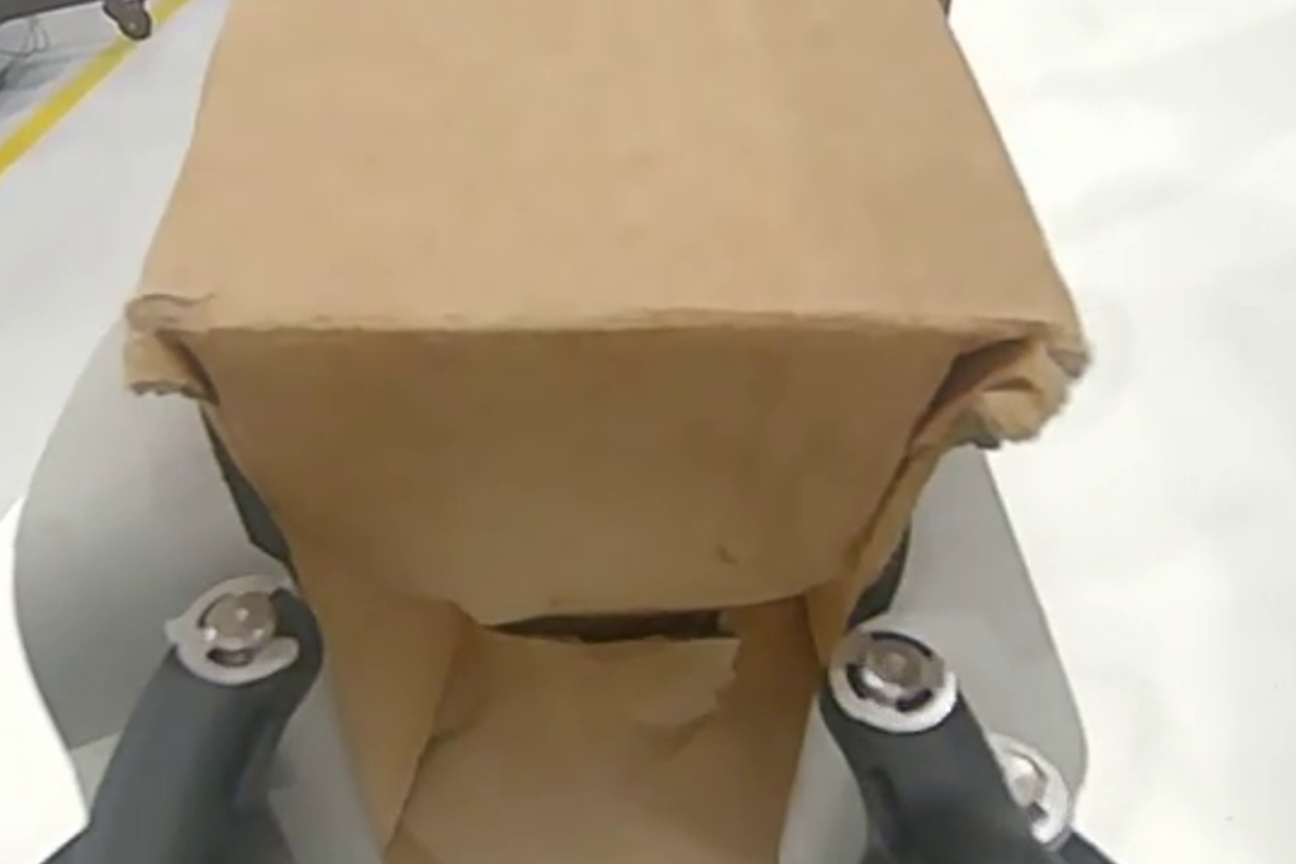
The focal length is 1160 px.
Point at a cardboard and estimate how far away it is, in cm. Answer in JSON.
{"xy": [594, 249], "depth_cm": 8.5}
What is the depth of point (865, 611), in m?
0.10
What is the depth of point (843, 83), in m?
0.10
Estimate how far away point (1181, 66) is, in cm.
54.5
